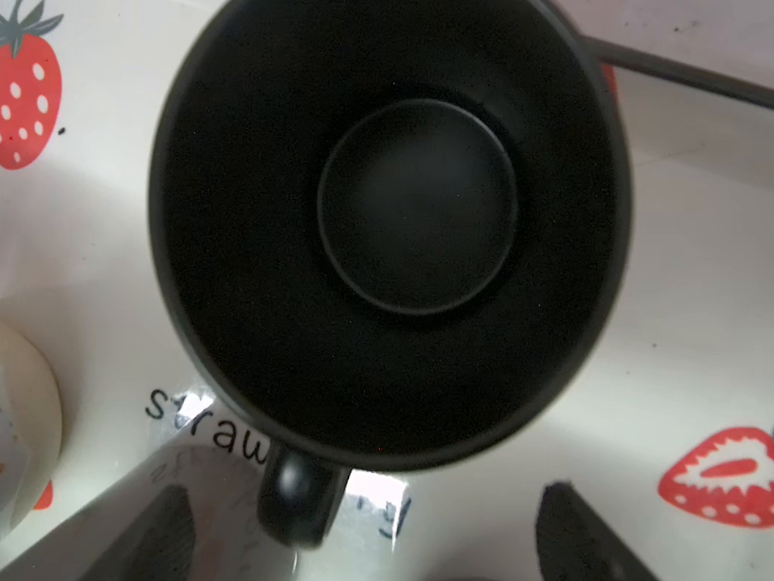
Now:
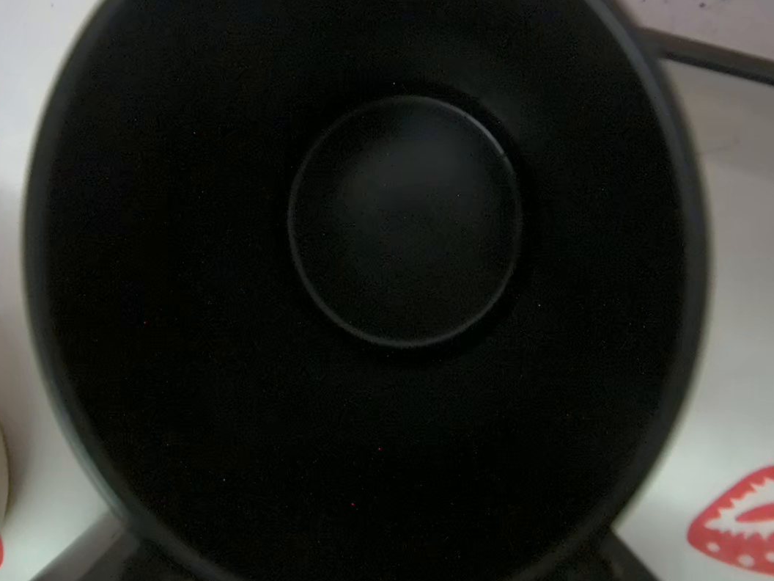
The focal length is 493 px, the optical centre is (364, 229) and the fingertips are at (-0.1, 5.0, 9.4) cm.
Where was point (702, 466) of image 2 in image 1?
[674, 427]
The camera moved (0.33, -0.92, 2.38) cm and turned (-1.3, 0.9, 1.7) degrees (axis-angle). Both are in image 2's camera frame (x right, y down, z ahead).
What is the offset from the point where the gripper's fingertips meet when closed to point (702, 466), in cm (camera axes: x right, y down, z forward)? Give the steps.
Same point in image 1: (674, 427)
Lens distortion: small
Corrected for the turn = (674, 427) rotated by (1.3, -0.9, -1.7) degrees = (666, 403)
Disparity in y = 403 - 466 = -63 px
Pixels from centre = 403 - 229 = 174 px
Depth = (focal length · move down - pixels from centre · move ahead) / disparity = (493 · (-0.92) - 174 · 2.38) / (-63) = (-453.56 - 414.12) / (-63) = -867.68 / (-63) = 13.8 cm
Right of the camera ≈ 9.5 cm
Down from the camera ≈ 6.2 cm
Offset = (right, down, depth) - fingertips = (9.5, 6.2, 13.8) - (-0.1, 5.0, 9.4) = (9.6, 1.2, 4.4) cm
Between the fingers? no
